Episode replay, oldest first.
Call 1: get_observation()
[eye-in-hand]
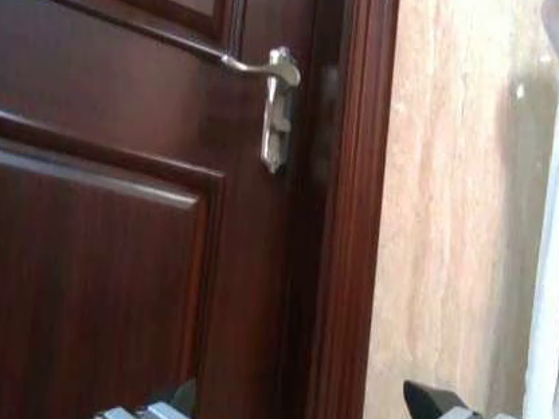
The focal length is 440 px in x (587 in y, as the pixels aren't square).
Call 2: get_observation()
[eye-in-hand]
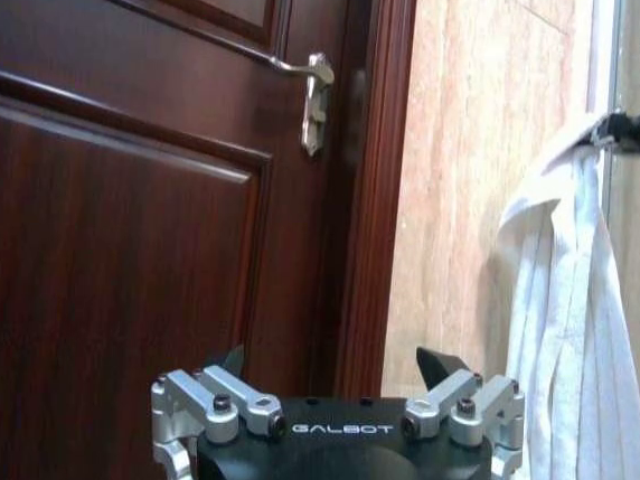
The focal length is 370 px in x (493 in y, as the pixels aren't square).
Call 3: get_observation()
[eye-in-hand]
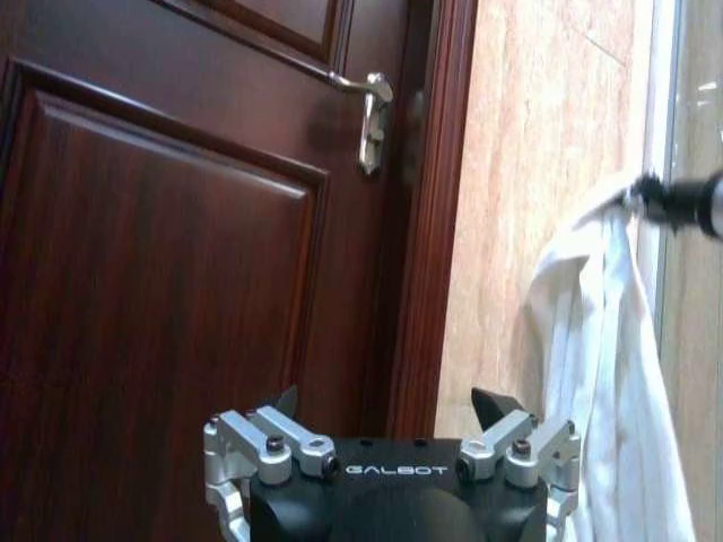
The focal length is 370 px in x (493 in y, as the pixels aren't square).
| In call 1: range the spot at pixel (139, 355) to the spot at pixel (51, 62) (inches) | 12.4 |
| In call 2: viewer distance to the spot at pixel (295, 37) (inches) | 26.8 |
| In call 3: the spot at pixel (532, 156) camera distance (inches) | 27.8 |
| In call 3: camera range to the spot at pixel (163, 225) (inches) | 22.2 |
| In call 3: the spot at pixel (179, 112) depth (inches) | 22.6 |
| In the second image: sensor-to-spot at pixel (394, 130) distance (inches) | 24.1 |
